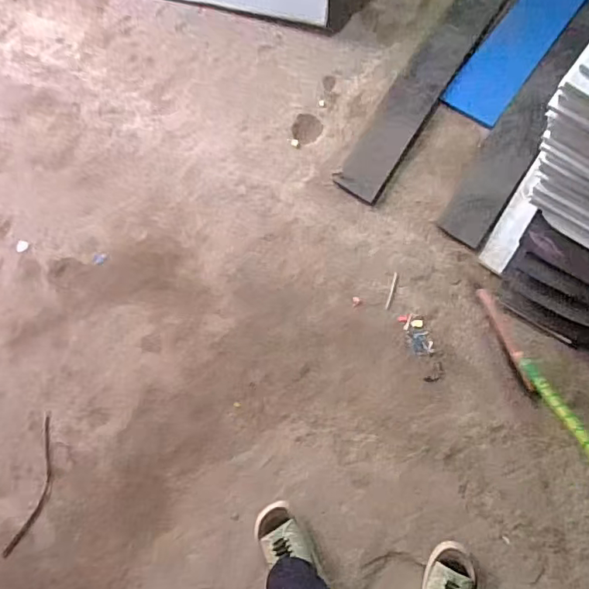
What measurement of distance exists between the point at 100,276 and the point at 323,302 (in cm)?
55.6

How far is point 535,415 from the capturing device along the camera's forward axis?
109.1 centimetres

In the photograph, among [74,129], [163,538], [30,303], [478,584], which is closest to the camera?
[478,584]

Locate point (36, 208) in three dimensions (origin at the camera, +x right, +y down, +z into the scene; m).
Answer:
(-0.616, -0.201, 1.481)

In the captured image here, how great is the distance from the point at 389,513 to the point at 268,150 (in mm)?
943

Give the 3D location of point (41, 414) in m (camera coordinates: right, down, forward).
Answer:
(-0.547, 0.278, 1.281)

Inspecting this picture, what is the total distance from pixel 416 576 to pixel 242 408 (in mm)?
530

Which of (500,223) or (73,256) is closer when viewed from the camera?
(500,223)

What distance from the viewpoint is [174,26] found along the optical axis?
1.616m

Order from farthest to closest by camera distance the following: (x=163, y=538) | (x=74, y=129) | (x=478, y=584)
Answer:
1. (x=74, y=129)
2. (x=163, y=538)
3. (x=478, y=584)

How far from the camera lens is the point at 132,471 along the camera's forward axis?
1.224m

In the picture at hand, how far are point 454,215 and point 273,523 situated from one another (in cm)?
81.8

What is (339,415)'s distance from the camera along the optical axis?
1.185 meters

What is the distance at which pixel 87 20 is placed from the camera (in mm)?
1660

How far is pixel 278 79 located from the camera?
149.5cm

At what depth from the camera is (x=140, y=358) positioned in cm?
130.6

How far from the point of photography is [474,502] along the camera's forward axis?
1.066 m

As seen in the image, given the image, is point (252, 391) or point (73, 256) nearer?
point (252, 391)

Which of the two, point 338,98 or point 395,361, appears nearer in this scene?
point 395,361

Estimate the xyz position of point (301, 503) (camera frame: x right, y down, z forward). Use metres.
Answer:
(0.022, 0.460, 1.126)

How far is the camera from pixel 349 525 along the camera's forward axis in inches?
43.49

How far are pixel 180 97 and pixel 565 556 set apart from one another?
1.484 m

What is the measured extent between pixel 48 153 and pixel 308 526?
1.158 meters
